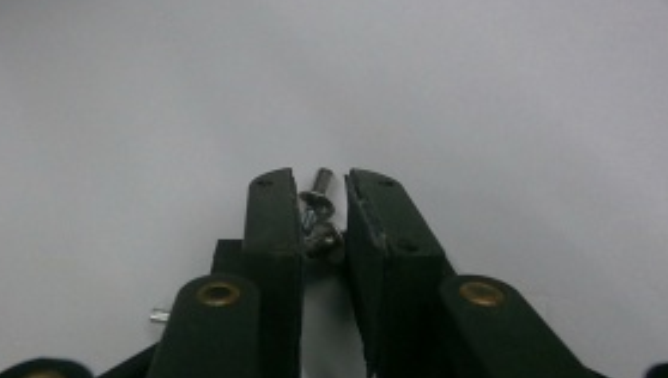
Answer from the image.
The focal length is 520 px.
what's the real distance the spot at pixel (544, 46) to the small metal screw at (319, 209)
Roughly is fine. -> About 8 cm.
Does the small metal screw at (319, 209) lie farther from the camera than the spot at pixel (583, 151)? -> No.
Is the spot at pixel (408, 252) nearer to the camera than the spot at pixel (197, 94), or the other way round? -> The spot at pixel (408, 252).
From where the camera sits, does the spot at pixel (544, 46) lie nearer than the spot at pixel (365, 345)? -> No.
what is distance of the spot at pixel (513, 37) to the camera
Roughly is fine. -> About 14 cm.
